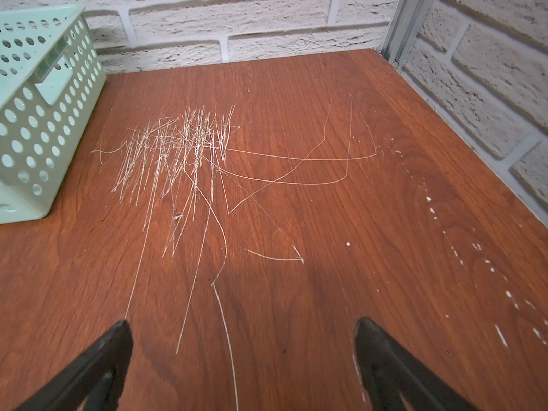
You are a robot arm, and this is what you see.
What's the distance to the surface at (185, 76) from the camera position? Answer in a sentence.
That's 0.323 m.

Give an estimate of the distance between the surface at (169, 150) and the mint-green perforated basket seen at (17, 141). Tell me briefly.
Straight line: 0.118 m.

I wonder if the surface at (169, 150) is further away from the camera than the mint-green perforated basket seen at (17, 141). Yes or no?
Yes

